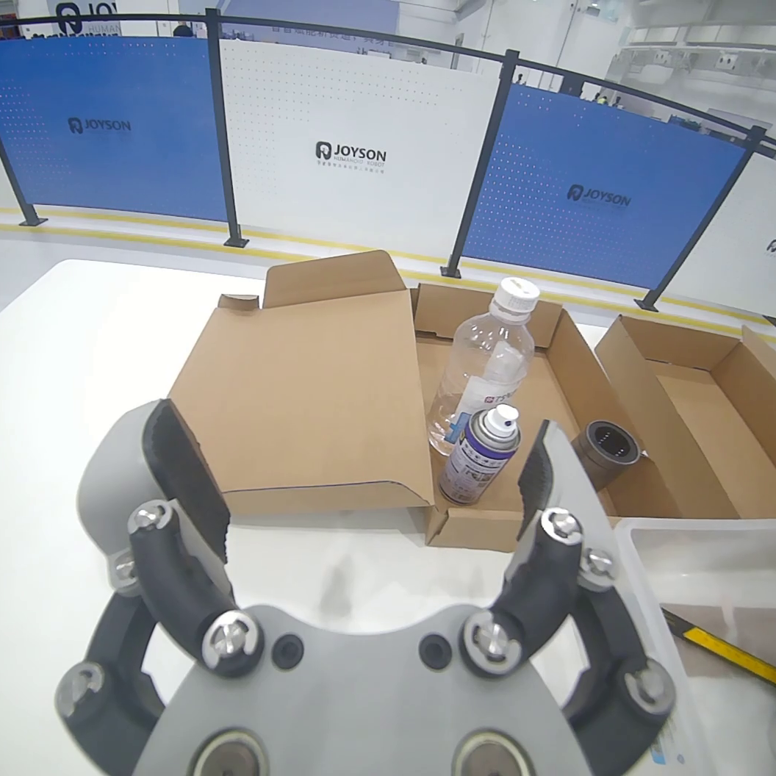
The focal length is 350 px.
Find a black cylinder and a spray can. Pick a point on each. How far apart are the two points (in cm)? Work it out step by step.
Black cylinder: at (605, 448), depth ≈ 32.4 cm
Spray can: at (490, 437), depth ≈ 26.5 cm
Gap across the image ≈ 13.3 cm
Depth gap = 32.4 − 26.5 = 5.9 cm
Distance = √(gap across the image² + depth gap²) = √(13.3² + 5.9²) = 14.5 cm
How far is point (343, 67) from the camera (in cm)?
165.9
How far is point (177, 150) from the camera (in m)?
1.967
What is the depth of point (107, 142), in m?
1.949
